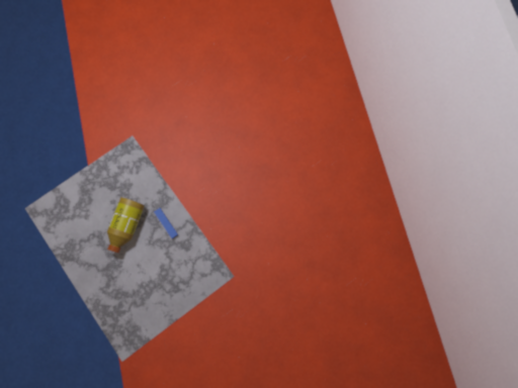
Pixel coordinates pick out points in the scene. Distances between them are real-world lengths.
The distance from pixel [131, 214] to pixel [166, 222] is 9.1 centimetres.
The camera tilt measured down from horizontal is 78°.
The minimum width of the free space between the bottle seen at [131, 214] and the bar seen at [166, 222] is 2.7 centimetres.
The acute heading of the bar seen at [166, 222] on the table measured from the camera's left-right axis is 54°.
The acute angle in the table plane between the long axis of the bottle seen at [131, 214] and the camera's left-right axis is 72°.
